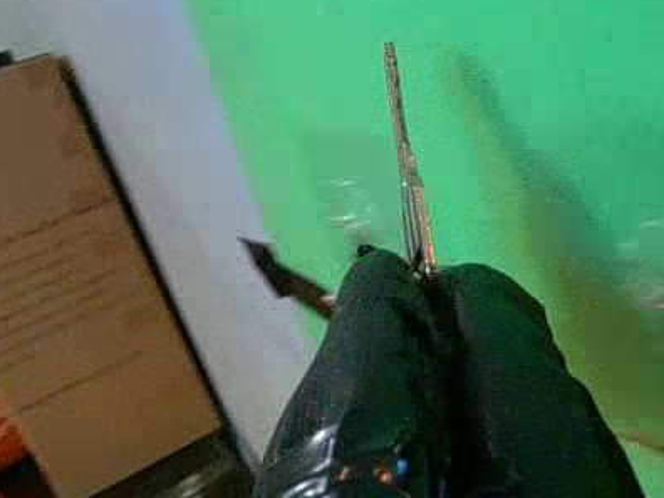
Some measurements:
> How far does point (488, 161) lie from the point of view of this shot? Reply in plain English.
Roughly 12 cm from the viewpoint.
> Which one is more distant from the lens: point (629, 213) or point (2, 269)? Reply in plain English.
Farther: point (2, 269)
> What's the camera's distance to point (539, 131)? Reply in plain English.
Roughly 10 cm from the viewpoint.
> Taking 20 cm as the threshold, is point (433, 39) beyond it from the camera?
nope
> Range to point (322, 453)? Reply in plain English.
The camera is 6 cm from point (322, 453).
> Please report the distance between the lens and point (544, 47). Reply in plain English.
Looks like 10 cm.
